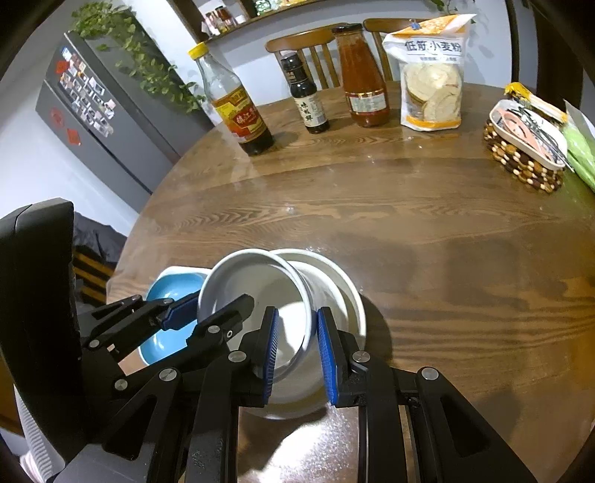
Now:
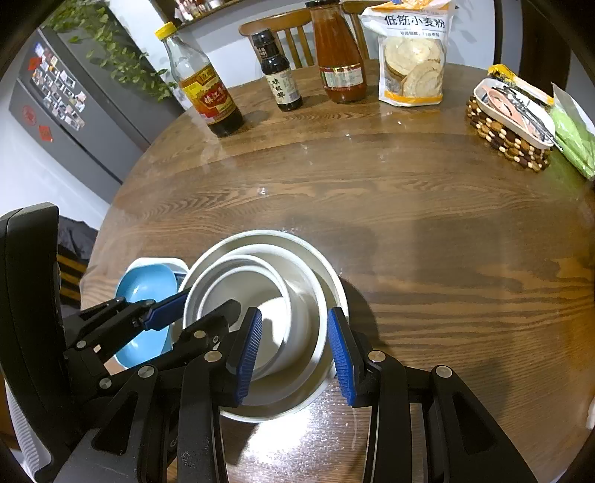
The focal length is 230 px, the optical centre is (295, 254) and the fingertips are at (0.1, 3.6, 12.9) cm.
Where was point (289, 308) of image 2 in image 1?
[309, 314]
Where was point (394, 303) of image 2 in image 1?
[407, 319]
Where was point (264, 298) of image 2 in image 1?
[285, 301]
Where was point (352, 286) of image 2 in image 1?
[371, 302]
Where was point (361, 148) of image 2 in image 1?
[384, 172]
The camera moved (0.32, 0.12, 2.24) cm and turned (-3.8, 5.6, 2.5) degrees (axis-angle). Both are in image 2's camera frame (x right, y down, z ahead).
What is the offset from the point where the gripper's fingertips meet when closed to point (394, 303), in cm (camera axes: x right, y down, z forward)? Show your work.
Same point in image 1: (407, 319)
Lens distortion: too large to triangulate
Depth by eye ≈ 18.1 cm
Right of the camera ≈ 8.4 cm
Down from the camera ≈ 4.2 cm
Offset = (right, down, depth) - fingertips = (8.4, 4.2, 18.1) - (0.1, 3.6, 12.9) = (8.3, 0.6, 5.2) cm
Between the fingers? no
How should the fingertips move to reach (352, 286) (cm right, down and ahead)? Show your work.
Same point in image 1: (371, 302)
Lens distortion: small
With the camera's turn undone = (371, 302) rotated by (3.8, -5.6, -2.5) degrees = (348, 282)
Shift in x = 348 - 352 = -4 px, too small to triangulate
Depth by eye ≈ 19.8 cm
Right of the camera ≈ 5.1 cm
Down from the camera ≈ 2.8 cm
Offset = (right, down, depth) - fingertips = (5.1, 2.8, 19.8) - (0.1, 3.6, 12.9) = (5.0, -0.8, 6.9) cm
Between the fingers? no
